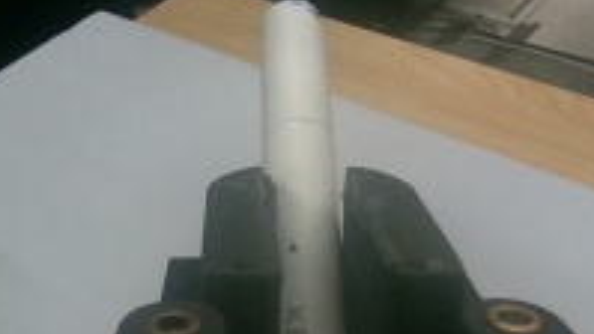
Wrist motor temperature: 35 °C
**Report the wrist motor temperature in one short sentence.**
The wrist motor temperature is 35 °C.

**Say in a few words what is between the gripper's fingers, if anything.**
A white marker-like cylinder

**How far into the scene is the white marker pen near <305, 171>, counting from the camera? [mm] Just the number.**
106

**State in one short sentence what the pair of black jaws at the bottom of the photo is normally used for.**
They are normally used for gripping objects.

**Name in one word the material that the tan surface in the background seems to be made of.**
Wood

